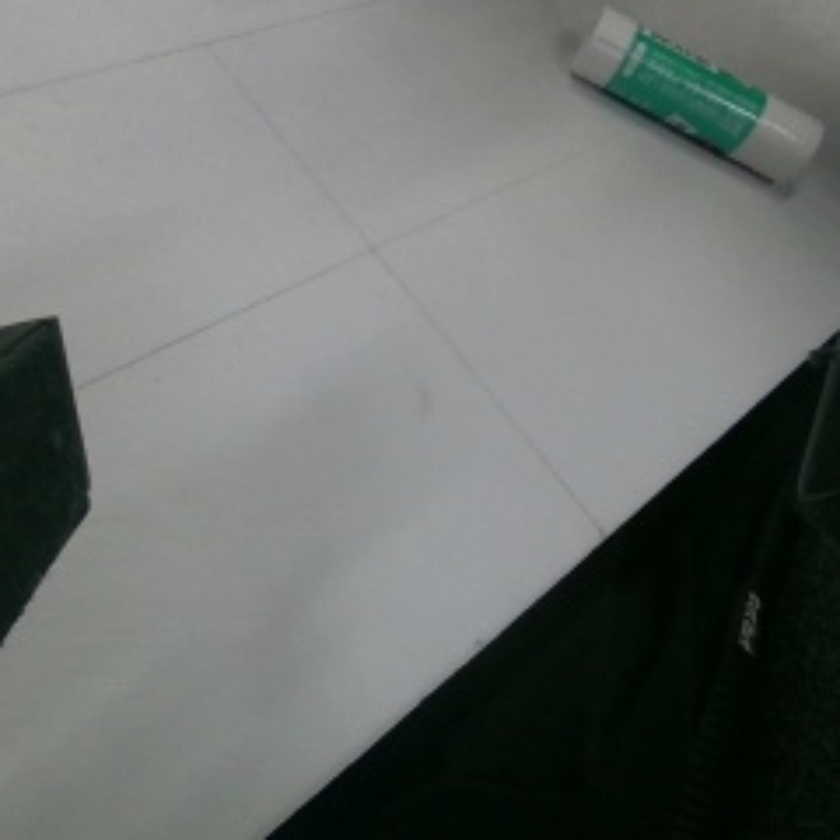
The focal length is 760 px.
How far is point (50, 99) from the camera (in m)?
0.22
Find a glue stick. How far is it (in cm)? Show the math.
Pixel: (733, 117)
Edges: (589, 39), (811, 158)
Size in pixels = sqrt((811 - 589)^2 + (158 - 39)^2) = 252 px
Actual size ≈ 9.6 cm
Depth = focal length * actual size / size in pixels = 760 * 9.6 / 252 = 29.0 cm
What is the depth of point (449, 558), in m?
0.19
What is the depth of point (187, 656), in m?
0.16
